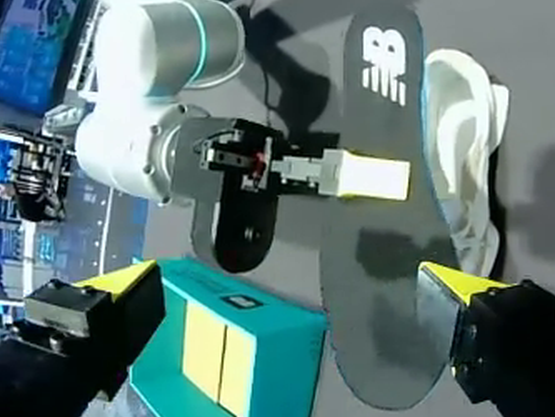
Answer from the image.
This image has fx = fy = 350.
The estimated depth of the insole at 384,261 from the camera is 19.8 centimetres.
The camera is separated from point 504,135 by 33.7 centimetres.
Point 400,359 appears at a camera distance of 18.1 centimetres.
